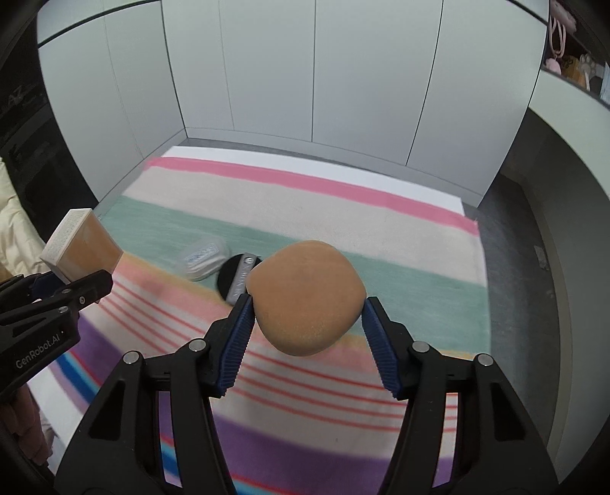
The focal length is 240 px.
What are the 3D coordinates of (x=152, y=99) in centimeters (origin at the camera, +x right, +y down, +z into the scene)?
(-87.4, -80.2, 94.1)

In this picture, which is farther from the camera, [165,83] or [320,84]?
[165,83]

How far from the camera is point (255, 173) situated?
33.1 centimetres

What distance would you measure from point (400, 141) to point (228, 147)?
0.917 m

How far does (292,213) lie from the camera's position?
28.2 centimetres

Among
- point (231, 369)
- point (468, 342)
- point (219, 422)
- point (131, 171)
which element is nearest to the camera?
point (231, 369)

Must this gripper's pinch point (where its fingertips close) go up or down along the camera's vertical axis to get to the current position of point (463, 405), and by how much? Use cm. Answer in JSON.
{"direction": "down", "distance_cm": 1.9}

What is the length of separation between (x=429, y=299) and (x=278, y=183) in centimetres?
24.0

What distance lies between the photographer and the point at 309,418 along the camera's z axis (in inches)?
5.86

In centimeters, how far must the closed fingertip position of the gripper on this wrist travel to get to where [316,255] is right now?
2.8

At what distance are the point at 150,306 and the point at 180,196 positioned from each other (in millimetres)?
168

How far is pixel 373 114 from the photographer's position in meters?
0.863

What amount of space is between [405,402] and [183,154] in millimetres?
485

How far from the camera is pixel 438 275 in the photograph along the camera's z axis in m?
0.230

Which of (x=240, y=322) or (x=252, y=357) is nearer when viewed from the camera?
(x=240, y=322)

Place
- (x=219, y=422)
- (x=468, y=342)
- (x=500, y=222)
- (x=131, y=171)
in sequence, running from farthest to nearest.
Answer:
1. (x=131, y=171)
2. (x=500, y=222)
3. (x=468, y=342)
4. (x=219, y=422)

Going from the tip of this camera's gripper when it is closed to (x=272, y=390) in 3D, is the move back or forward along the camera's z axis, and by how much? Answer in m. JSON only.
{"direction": "forward", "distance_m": 0.034}

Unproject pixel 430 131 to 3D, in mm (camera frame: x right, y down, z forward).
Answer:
(524, -457, 812)

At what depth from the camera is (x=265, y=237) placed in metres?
0.259

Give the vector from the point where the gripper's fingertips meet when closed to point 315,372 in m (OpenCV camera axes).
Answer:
(0.007, 0.074, 0.044)

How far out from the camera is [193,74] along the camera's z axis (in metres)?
0.954

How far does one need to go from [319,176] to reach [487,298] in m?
0.277

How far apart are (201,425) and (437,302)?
0.237 m

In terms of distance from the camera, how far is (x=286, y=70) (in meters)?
0.833

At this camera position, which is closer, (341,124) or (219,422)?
(219,422)

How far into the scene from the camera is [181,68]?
0.931 m

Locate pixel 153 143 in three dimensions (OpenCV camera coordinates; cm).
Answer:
(-91.2, -57.7, 109.7)
